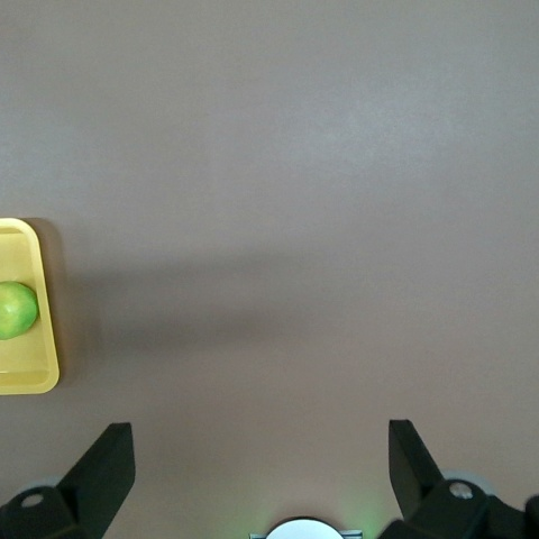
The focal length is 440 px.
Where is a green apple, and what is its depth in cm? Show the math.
Pixel: (1, 308)
Edge pixels: (2, 282), (2, 339)
Size in the image = 339 − 282 = 57 px
Real size ≈ 7.9 cm
Depth = focal length × real size / size in the image = 440 × 7.9 / 57 = 61.0 cm
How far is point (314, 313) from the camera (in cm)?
64.1
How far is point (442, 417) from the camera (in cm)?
66.7
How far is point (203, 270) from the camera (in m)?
0.633
